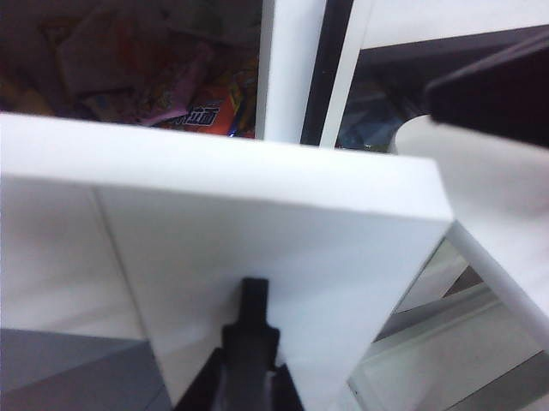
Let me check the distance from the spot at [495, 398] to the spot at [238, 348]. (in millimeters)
About 522 millimeters
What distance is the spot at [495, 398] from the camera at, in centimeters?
About 48.2 centimeters
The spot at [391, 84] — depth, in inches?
About 11.6 inches
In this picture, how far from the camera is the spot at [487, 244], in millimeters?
About 221 millimeters
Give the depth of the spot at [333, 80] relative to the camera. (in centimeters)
About 24.9 centimeters
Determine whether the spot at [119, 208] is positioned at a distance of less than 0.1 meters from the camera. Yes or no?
Yes
